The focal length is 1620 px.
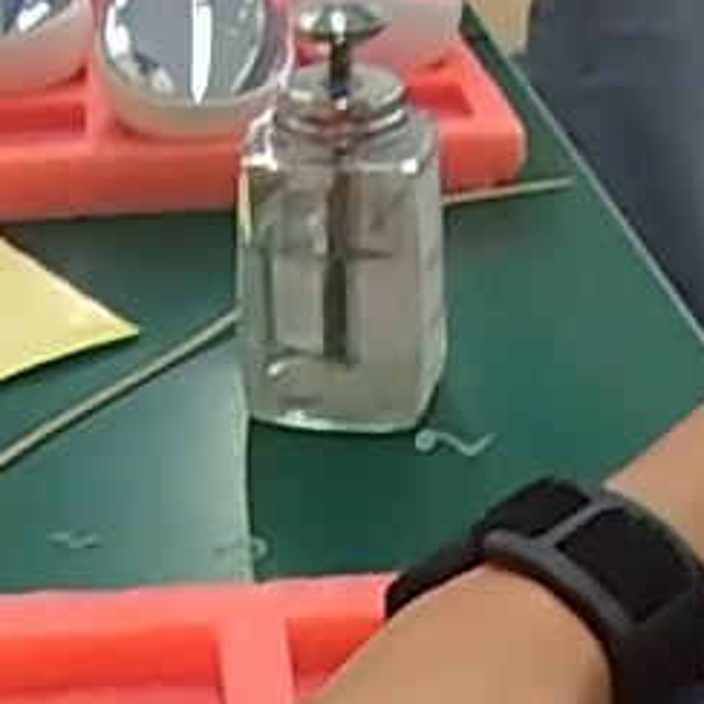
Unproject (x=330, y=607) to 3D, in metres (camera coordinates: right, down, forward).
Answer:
(-0.005, 0.056, 0.361)

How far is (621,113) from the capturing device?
34.76 inches

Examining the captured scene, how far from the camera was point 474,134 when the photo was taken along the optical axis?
24.83 inches

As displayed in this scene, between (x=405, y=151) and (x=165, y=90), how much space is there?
0.178 metres

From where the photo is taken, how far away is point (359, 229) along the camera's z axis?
0.485 meters

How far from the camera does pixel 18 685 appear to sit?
354 millimetres

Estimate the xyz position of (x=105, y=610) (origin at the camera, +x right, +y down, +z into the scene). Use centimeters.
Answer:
(-5.4, 5.6, 35.7)

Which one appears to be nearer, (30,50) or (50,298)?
(50,298)

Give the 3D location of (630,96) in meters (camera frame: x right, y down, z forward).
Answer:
(0.153, -0.140, 0.882)

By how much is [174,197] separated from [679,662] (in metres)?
0.396

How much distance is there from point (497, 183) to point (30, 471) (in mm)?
249

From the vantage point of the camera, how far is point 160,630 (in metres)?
0.355

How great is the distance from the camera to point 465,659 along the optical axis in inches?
9.44

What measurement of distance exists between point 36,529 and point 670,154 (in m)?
0.520

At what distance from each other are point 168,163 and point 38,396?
151 mm

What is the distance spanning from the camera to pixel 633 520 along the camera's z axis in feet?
0.901

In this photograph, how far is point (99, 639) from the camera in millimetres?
353

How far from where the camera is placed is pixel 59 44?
2.226ft
